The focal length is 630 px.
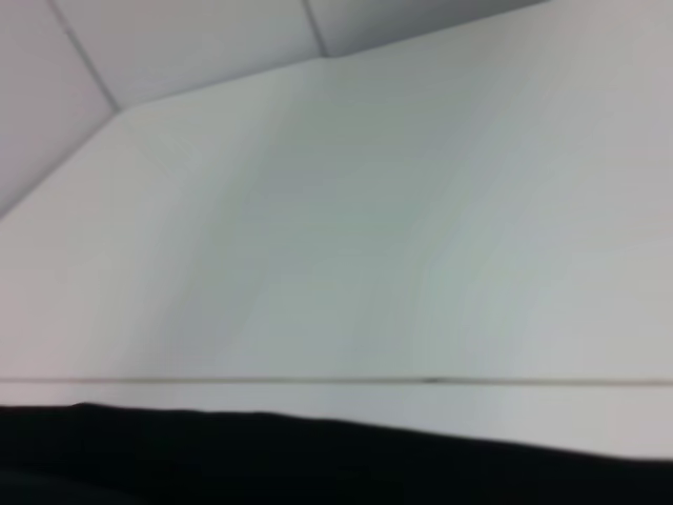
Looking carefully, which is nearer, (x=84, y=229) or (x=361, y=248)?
(x=361, y=248)

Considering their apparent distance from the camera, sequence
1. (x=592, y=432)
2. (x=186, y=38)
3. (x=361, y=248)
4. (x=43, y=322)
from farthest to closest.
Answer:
(x=186, y=38), (x=43, y=322), (x=361, y=248), (x=592, y=432)

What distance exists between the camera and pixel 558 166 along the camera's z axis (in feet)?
1.639

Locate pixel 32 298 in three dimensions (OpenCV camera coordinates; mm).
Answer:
(-321, 45, 665)

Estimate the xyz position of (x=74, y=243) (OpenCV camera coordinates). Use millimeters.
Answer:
(-307, -13, 735)

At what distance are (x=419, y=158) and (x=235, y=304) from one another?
8.58 inches

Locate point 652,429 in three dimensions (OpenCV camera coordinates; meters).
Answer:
(0.147, 0.083, 0.306)

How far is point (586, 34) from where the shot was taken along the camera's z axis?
665 millimetres

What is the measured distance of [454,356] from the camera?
0.386 metres

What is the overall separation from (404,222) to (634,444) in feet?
0.851

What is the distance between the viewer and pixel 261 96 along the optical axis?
0.885m

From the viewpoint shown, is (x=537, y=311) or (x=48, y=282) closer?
(x=537, y=311)

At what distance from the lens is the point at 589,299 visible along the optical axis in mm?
383

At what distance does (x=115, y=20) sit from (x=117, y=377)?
2.130 feet

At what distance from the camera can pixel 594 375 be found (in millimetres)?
341

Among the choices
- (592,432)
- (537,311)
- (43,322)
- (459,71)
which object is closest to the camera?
(592,432)

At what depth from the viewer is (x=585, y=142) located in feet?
1.681

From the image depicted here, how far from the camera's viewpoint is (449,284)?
0.439m

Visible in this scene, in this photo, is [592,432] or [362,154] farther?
[362,154]

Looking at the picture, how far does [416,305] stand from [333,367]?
0.071 m

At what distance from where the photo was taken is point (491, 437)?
33.4 cm

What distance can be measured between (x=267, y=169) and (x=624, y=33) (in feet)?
1.267

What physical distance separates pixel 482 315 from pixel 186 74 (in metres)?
0.739
